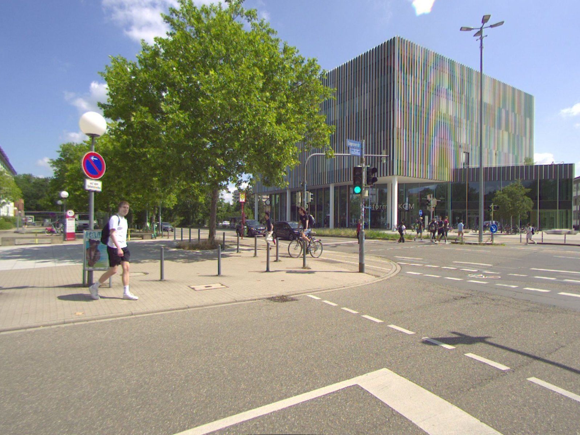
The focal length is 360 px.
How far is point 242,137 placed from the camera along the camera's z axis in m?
14.3

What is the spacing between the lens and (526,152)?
7733cm

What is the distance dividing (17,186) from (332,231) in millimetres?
33634

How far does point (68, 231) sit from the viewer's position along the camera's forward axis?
24.5 metres

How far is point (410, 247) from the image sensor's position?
63.8 ft

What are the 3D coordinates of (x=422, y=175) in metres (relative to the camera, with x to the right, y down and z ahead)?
(21.49, -6.48, 58.03)

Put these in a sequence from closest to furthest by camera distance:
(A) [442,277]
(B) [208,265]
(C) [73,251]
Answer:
(A) [442,277] → (B) [208,265] → (C) [73,251]

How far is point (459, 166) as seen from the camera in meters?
60.8

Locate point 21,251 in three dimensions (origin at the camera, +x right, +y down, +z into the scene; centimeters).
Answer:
(-1193, 143, 1576)

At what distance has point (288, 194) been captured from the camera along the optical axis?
77.7 metres

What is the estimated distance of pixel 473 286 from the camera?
8.36 m

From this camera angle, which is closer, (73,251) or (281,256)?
(281,256)

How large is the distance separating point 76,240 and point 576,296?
23.3 m

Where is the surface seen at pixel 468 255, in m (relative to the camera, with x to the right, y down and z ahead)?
(7.79, 1.58, 15.65)

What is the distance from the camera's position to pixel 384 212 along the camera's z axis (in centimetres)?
6396

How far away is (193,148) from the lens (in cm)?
1511

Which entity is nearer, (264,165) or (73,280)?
(73,280)

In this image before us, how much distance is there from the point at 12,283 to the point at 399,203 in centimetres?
6220

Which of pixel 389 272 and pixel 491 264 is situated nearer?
pixel 389 272

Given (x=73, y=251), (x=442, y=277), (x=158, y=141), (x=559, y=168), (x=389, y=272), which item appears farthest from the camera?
(x=559, y=168)

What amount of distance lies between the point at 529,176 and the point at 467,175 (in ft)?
29.1

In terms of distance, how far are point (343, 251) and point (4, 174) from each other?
1447 inches

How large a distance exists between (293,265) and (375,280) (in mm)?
2910
